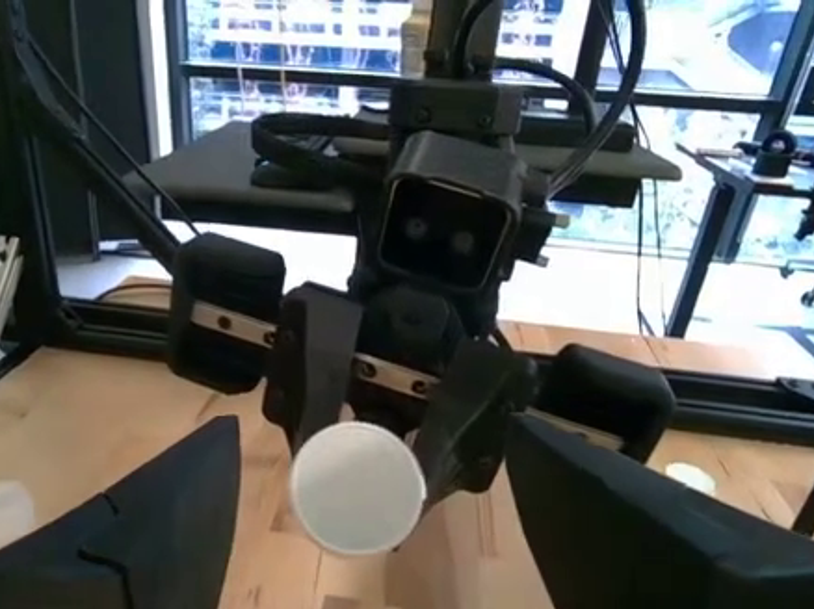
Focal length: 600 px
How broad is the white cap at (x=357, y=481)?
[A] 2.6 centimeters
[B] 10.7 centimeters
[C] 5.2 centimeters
A
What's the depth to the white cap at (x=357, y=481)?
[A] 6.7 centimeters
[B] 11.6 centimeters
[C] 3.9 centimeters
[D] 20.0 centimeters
B
